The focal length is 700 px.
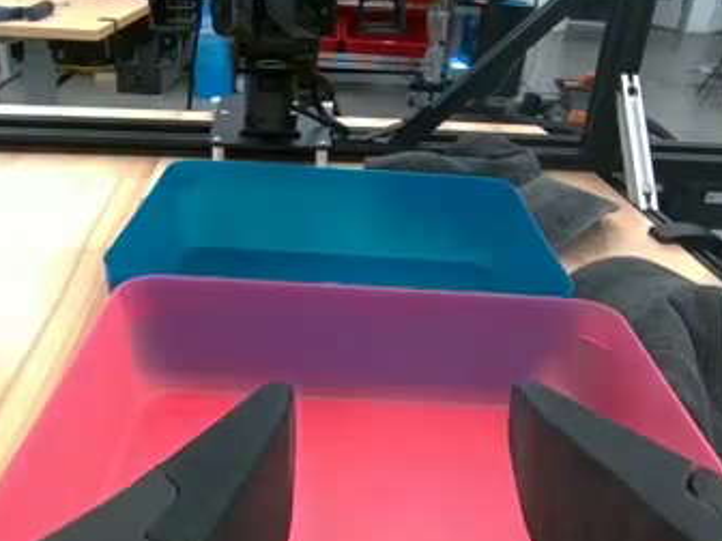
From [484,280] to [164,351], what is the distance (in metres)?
0.267

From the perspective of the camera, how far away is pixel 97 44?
2.345 metres

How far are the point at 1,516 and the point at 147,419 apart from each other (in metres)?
0.139

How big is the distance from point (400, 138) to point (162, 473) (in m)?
0.732

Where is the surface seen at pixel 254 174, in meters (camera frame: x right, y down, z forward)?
(-0.080, -0.071, 0.522)

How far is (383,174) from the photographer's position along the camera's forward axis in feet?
1.729

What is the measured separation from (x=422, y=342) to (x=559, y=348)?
7.3 cm

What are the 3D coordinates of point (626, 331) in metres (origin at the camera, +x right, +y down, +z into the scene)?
(0.129, 0.030, 0.341)

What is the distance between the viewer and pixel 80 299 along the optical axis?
1.528ft

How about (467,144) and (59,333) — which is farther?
(467,144)

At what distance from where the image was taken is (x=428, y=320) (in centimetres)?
36.3

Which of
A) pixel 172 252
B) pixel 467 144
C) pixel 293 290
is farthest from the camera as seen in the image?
pixel 467 144

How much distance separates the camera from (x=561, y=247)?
0.607 m

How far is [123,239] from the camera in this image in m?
0.398

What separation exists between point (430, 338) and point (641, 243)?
351 mm

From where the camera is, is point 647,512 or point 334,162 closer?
point 647,512

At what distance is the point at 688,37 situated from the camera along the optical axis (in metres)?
4.611

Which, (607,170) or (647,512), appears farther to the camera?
(607,170)

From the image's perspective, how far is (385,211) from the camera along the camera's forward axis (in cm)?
54.4

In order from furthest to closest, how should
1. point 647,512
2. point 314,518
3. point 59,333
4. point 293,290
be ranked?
point 59,333, point 293,290, point 314,518, point 647,512

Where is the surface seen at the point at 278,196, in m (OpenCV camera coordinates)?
(-0.064, -0.056, 0.534)

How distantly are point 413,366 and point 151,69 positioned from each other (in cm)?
222.0

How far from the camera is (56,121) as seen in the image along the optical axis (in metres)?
0.794
